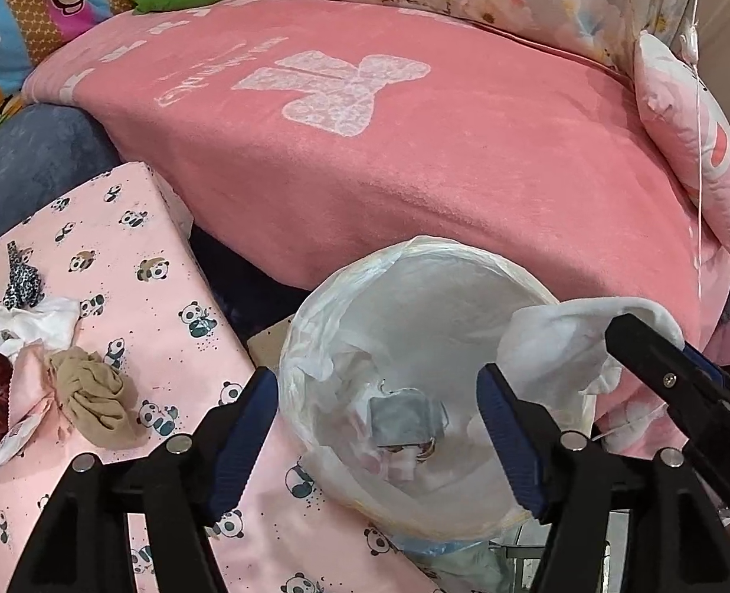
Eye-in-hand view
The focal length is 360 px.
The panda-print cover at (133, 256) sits 30.6 cm from the camera.
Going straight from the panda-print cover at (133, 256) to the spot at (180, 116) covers 21.2 cm.
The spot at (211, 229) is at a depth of 53.5 cm.
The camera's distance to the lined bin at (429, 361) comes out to 45.7 cm.
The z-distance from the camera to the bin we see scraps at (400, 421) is 42.3 cm.
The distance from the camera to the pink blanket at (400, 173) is 33.9 cm.
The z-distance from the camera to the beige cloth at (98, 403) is 19.2 cm.
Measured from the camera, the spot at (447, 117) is 40.4 cm away.
